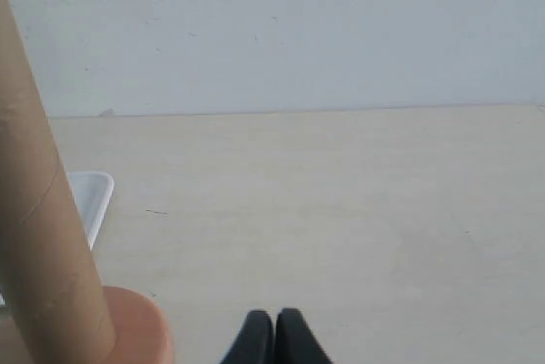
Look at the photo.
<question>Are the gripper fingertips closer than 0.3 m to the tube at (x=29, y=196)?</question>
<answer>Yes</answer>
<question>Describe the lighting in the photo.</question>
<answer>Soft and fairly even</answer>
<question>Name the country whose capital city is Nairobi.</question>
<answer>Nairobi is the capital city of Kenya.</answer>
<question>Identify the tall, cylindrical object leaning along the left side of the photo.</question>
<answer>It is a tube that looks like it is made of cardboard.</answer>
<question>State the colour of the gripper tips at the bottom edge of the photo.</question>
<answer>Black</answer>
